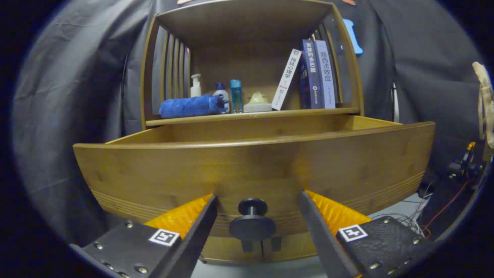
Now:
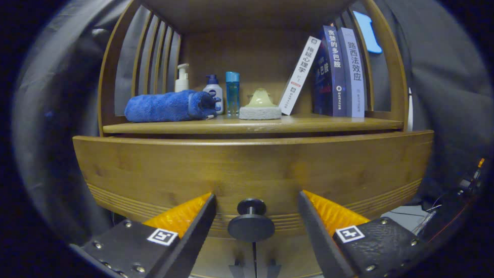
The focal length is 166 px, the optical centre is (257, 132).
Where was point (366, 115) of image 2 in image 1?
[337, 106]
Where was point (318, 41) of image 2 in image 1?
[299, 52]
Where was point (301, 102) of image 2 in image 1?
[291, 99]
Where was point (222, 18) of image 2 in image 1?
[224, 35]
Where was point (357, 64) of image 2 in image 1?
[328, 69]
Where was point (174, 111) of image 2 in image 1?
[200, 109]
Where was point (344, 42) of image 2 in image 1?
[317, 52]
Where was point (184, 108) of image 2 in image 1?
[207, 107]
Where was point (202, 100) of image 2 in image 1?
[218, 101]
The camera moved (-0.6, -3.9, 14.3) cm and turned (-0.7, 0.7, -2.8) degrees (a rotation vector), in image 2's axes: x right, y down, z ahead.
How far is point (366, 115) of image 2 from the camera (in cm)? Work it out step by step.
Same point in image 1: (337, 106)
Lens distortion: too large to triangulate
Depth ≈ 31.9 cm
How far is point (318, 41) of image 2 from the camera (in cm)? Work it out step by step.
Same point in image 1: (299, 52)
Lens distortion: too large to triangulate
Depth ≈ 35.0 cm
